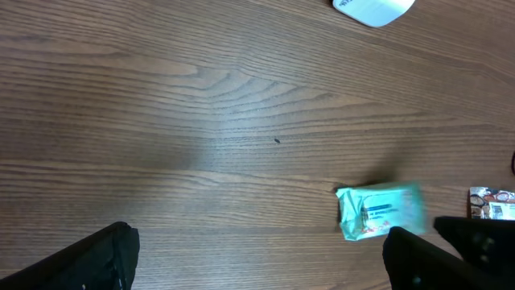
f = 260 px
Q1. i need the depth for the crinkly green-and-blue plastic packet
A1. approx. 37.7 centimetres

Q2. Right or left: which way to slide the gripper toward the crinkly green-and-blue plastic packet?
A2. right

